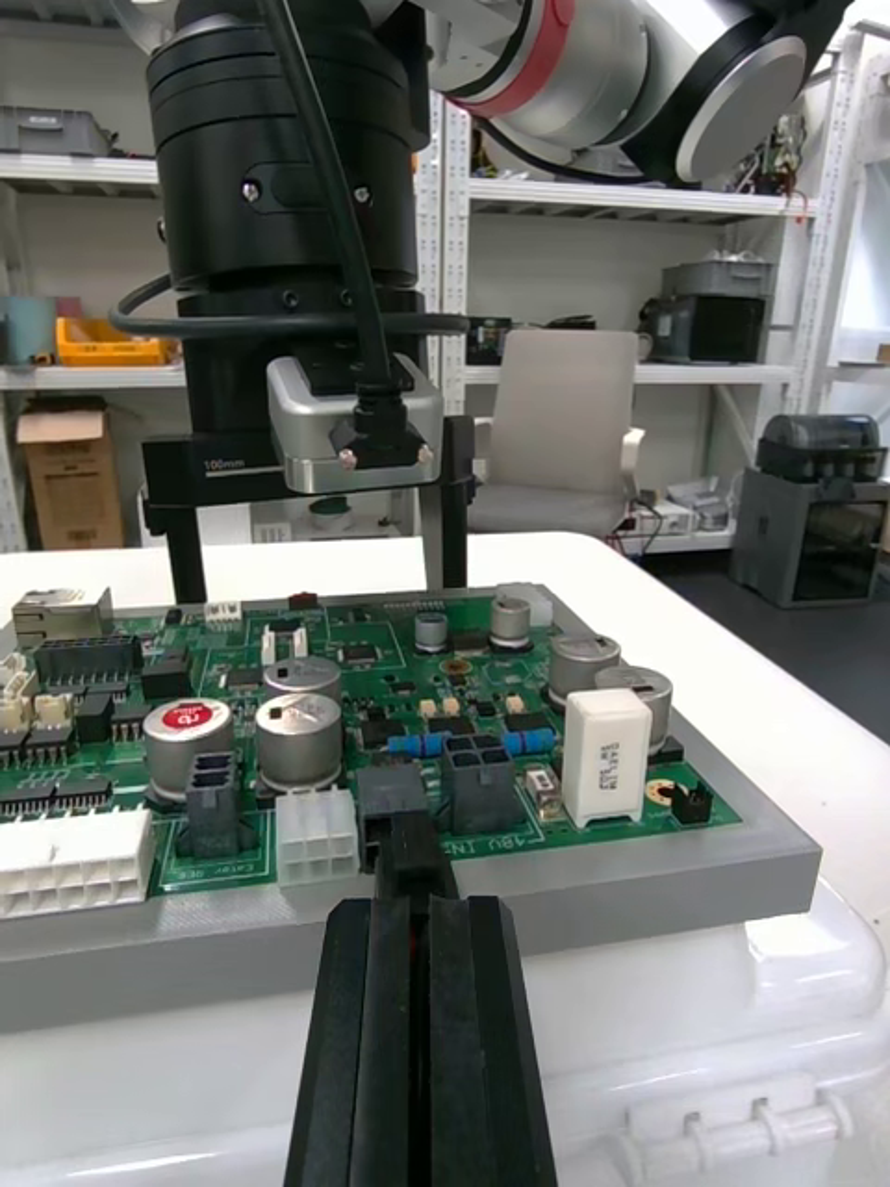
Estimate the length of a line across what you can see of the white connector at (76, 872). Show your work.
Actual size ≈ 1.7 cm
Edges: (71, 816), (80, 907)
Size in the image = √((80 - 71)² + (907 - 816)²) = 91 px
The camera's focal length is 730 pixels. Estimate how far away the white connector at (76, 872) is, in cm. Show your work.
Depth = focal length × actual size / size in the image = 730 × 1.7 / 91 = 13.6 cm
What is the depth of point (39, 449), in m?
2.266
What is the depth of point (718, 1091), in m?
0.152
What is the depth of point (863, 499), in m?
2.600
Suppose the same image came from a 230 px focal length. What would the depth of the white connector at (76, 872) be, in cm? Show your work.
Depth = focal length × actual size / size in the image = 230 × 1.7 / 91 = 4.3 cm
